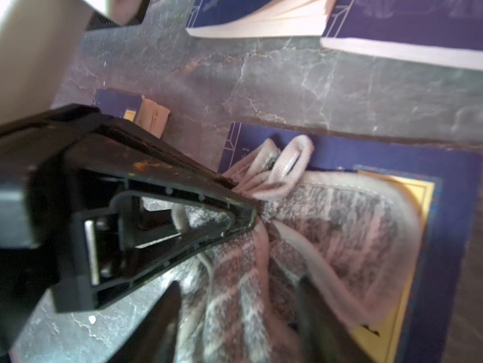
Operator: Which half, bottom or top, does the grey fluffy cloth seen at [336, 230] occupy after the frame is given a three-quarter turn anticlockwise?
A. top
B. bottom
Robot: B
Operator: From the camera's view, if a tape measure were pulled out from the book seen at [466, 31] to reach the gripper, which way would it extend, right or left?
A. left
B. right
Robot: A
